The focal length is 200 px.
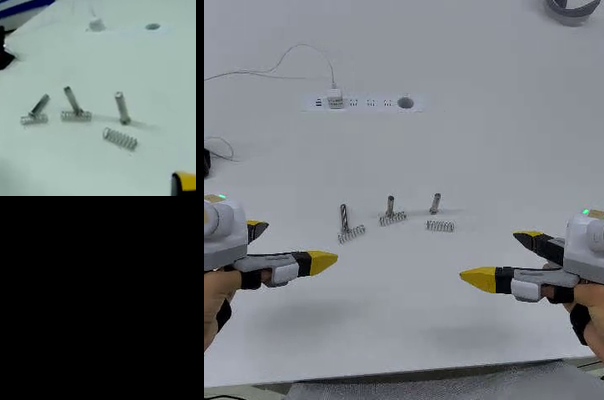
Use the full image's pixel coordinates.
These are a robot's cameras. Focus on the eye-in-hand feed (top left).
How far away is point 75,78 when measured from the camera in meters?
0.420

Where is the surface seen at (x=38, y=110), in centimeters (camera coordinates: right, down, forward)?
(-11.5, 2.6, 37.1)

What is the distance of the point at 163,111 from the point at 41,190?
211 millimetres

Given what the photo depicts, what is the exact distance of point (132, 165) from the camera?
0.244 m

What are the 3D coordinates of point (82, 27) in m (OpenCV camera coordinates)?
(-0.048, -0.233, 0.626)

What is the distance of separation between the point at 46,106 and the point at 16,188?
17.7 centimetres

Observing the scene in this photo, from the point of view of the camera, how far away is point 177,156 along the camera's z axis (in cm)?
23.4

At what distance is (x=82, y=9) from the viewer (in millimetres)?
781

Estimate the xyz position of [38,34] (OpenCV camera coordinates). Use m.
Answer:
(-0.230, -0.249, 0.717)

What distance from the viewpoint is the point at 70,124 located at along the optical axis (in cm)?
32.7

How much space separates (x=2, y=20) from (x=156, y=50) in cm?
381.4

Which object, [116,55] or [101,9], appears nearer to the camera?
[116,55]

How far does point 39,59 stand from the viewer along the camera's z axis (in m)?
0.542

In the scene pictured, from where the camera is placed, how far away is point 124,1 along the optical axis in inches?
28.18

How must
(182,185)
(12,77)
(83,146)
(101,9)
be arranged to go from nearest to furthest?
1. (182,185)
2. (83,146)
3. (12,77)
4. (101,9)

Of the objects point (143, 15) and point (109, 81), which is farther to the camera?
point (143, 15)

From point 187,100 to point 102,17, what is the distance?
1.530 ft

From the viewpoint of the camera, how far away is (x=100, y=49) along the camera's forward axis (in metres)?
0.483

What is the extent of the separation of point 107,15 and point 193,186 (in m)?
0.650

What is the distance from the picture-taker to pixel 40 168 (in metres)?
0.274

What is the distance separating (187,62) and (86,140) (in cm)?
24.3

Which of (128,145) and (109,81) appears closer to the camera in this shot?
(128,145)

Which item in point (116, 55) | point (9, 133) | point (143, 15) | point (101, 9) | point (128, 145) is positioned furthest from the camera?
point (101, 9)
